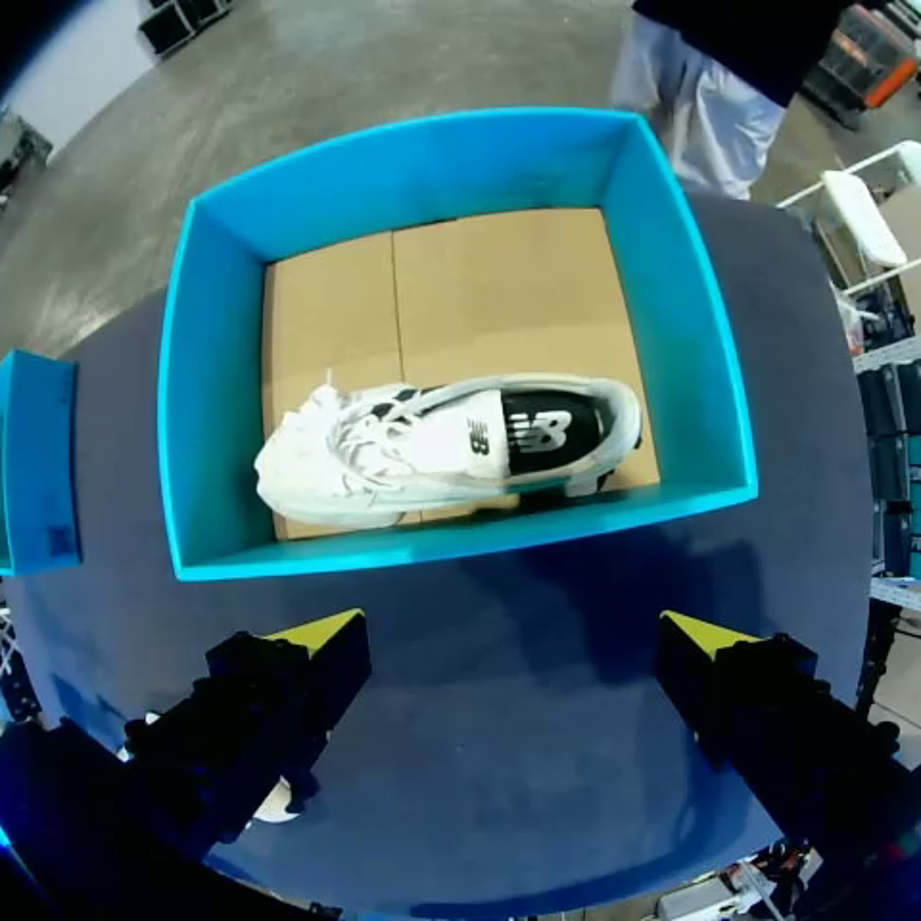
Input: What's the grasp width for the tongue @ (459, 436)?
A) 4 cm B) 37 cm C) 18 cm D) 9 cm
Output: A) 4 cm
Input: How far is the shoe @ (375, 455) from me, looking through this camera?
A) 41 cm B) 25 cm
Output: B) 25 cm
Input: Guess how far the small teal box @ (463, 164) is from the lens.
A) 5 cm B) 15 cm C) 9 cm D) 26 cm
Output: D) 26 cm
Input: Would the shoe @ (375, 455) make it through a 3.5 cm-wide passage?
A) Yes B) No
Output: B) No
